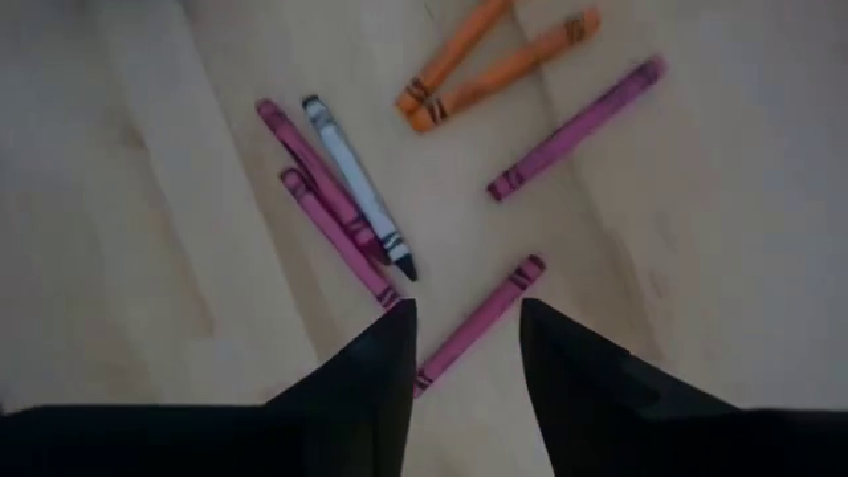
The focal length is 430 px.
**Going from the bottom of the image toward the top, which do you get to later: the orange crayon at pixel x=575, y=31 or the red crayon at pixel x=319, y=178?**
the orange crayon

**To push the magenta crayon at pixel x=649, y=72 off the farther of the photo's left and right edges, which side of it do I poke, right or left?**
right

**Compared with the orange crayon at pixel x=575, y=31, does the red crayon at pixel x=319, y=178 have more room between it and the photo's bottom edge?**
no

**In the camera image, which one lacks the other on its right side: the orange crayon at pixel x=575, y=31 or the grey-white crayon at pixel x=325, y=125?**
the orange crayon

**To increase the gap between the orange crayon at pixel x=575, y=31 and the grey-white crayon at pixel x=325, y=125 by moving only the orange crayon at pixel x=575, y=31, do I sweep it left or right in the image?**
right

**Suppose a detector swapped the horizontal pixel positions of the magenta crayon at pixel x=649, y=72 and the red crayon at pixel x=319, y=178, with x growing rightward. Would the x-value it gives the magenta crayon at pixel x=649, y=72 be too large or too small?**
too small

